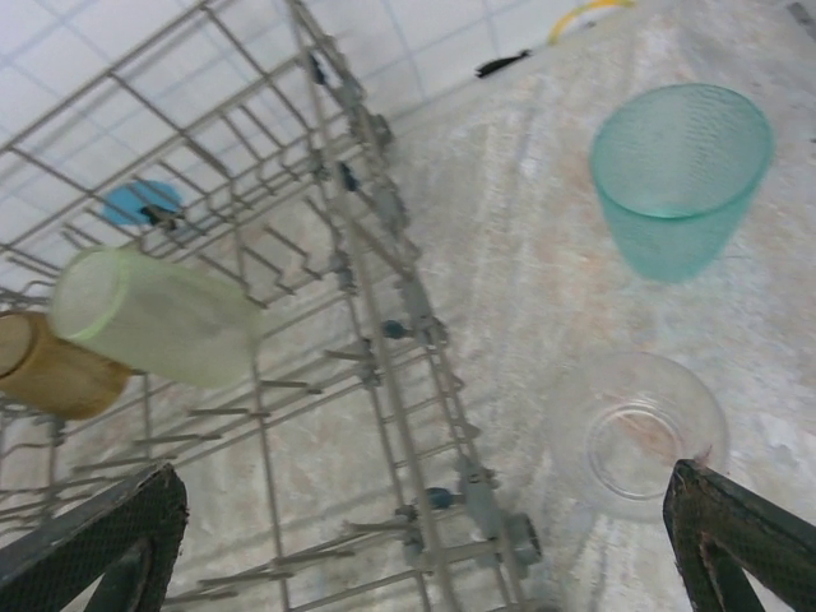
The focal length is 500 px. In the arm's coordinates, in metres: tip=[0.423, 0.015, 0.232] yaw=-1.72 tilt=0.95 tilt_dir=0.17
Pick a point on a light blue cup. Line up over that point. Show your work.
Light blue cup: at (678, 177)
Where the gripper would land: (580, 517)
Gap right in the image: about 0.087 m
Gap up in the image: about 0.192 m
Image right, in the arm's axes = (cos(yaw), sin(yaw)) = (cos(-1.72), sin(-1.72)) = (-0.149, -0.989)
Image up, in the arm's axes = (-sin(yaw), cos(yaw)) = (0.989, -0.149)
Move = gap right * image right + gap up * image up = 0.087 * (-0.149, -0.989) + 0.192 * (0.989, -0.149) = (0.177, -0.115) m
New position = tip + move = (0.423, 0.015) + (0.177, -0.115) = (0.600, -0.100) m
Distance to move = sqrt(0.177^2 + (-0.115)^2) = 0.211 m
Lined up before the move (within 0.02 m)? 0.211 >= 0.02, so no
